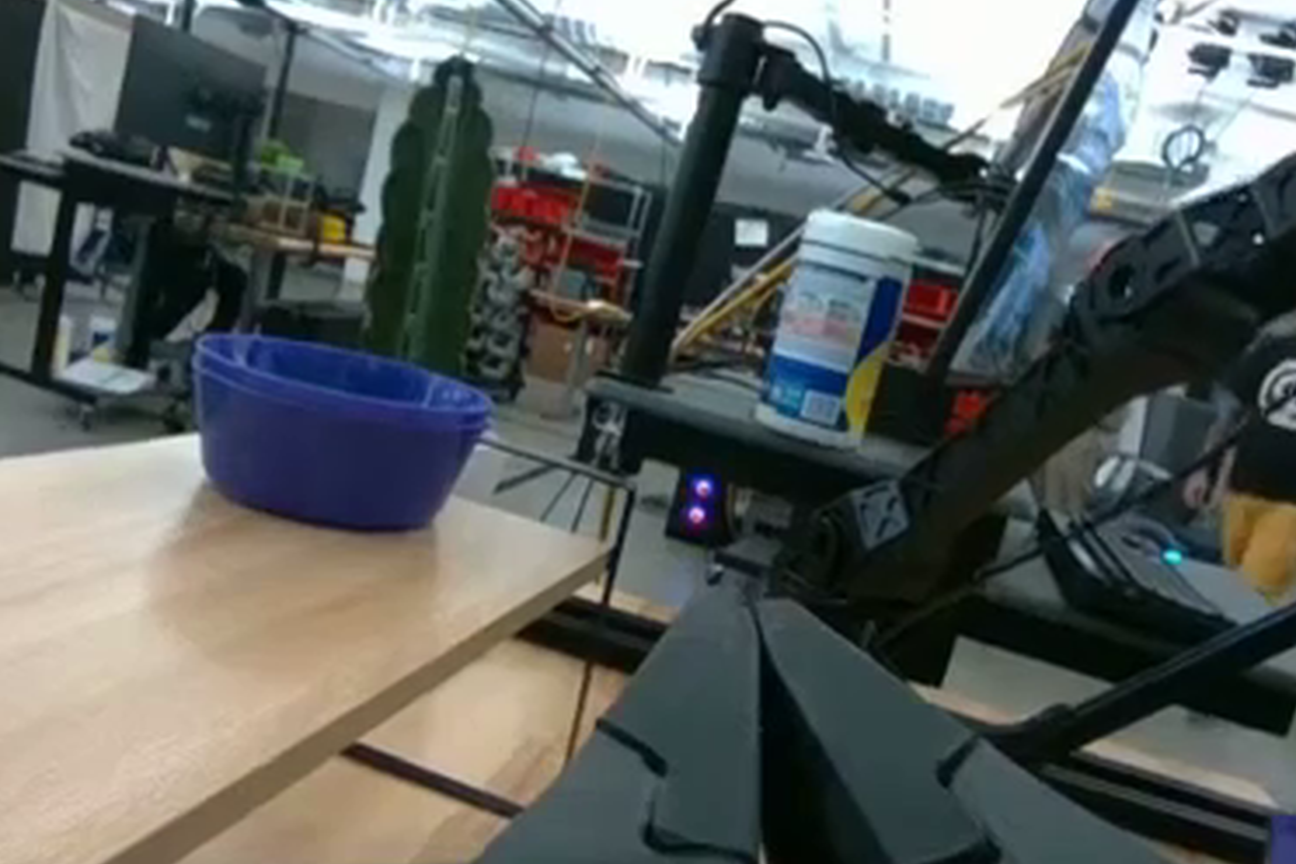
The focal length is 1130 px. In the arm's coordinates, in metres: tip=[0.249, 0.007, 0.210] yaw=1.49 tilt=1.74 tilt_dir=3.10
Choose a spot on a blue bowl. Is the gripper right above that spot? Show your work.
Blue bowl: pixel (322, 454)
Where the gripper would land: below the picture
Error right in the picture ≈ -0.126 m
Error up in the picture ≈ 0.319 m
Picture right, in the arm's axes = (cos(yaw), sin(yaw)) = (cos(1.49), sin(1.49)) = (0.081, 0.997)
Picture up, in the arm's axes = (-sin(yaw), cos(yaw)) = (-0.997, 0.081)
Move = error right × picture right + error up × picture up = -0.126 × (0.081, 0.997) + 0.319 × (-0.997, 0.081) = (-0.328, -0.100) m
Goal = tip + move = (0.249, 0.007) + (-0.328, -0.100) = (-0.079, -0.093) m
Length of the move = √((-0.328)² + (-0.100)²) = 0.343 m
Lined up (within 0.02 m)? 0.343 ≥ 0.02, so no
